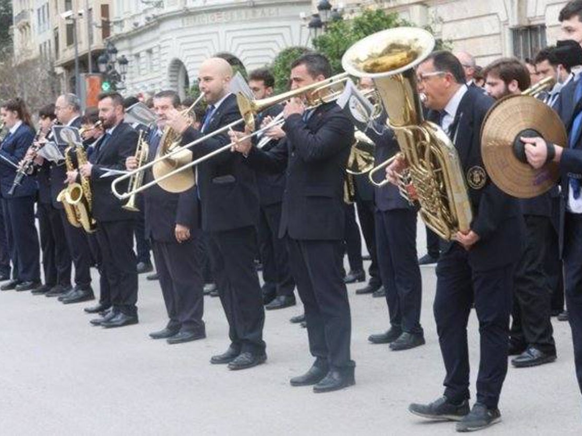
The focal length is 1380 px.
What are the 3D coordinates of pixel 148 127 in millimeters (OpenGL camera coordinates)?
(-1273, 804, -12274)

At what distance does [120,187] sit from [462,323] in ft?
17.8

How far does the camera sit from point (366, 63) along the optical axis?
292 inches

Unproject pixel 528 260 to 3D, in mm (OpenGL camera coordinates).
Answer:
(1562, -279, -9054)

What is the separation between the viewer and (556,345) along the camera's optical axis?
9569 millimetres

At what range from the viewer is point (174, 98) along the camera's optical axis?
10915mm

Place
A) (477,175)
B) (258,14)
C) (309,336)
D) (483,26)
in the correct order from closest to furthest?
(477,175) < (309,336) < (483,26) < (258,14)

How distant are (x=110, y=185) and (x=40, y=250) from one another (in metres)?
3.94

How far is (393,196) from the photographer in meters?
9.99

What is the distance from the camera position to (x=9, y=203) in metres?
15.5

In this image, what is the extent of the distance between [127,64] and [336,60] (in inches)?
1254

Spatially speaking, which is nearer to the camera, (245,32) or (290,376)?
(290,376)

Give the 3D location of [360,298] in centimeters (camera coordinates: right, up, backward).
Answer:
(65, -75, -1280)

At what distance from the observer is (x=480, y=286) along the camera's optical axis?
24.2 feet

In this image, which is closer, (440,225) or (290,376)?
(440,225)

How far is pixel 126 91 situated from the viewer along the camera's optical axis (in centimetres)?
6432

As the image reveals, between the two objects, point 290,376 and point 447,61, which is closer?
point 447,61

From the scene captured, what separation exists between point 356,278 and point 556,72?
15.1 feet

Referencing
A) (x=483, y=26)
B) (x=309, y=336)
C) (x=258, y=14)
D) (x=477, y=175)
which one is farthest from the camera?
(x=258, y=14)

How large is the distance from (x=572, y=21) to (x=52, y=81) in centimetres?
7009

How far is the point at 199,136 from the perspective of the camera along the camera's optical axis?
9383mm

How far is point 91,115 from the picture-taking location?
44.0 feet

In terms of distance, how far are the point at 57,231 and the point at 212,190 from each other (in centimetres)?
534
